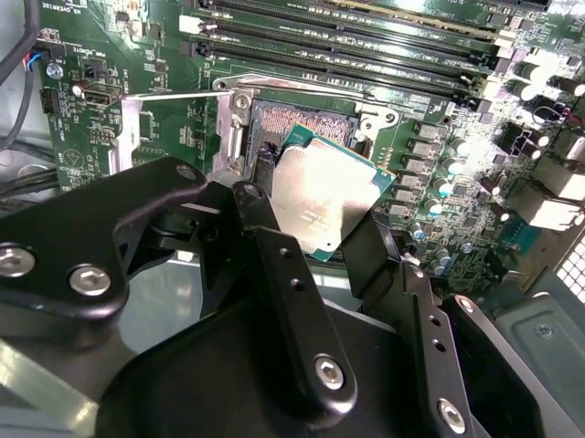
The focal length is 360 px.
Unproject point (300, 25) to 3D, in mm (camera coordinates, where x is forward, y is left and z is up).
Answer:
(175, -4, 94)

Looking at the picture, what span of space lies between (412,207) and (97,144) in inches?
7.78

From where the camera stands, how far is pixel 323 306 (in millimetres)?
78

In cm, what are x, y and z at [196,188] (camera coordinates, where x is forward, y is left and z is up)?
(10.2, 2.7, 0.8)

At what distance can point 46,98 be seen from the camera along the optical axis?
0.19 m

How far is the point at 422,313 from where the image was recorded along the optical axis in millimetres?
95

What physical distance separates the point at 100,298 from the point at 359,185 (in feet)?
0.34

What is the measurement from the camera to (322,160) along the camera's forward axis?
0.446 ft

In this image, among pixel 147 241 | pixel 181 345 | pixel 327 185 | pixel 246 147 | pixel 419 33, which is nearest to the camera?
pixel 181 345

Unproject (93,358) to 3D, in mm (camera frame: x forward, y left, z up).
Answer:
(62, 34, -24)

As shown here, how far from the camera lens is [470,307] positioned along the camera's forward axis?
110mm

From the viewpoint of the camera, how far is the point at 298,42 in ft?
0.59

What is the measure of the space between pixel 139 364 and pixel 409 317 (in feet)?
0.22

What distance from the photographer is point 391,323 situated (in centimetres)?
10.2

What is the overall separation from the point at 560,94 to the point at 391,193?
10.4 cm

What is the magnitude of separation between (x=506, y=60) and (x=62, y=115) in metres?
0.23

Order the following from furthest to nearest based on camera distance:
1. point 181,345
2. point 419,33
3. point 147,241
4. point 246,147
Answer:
point 246,147
point 419,33
point 147,241
point 181,345

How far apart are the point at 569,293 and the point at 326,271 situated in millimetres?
145

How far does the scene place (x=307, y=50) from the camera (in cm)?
18.2

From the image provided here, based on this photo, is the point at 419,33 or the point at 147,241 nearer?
the point at 147,241

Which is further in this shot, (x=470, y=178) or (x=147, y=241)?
(x=470, y=178)

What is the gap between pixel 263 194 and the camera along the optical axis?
120mm
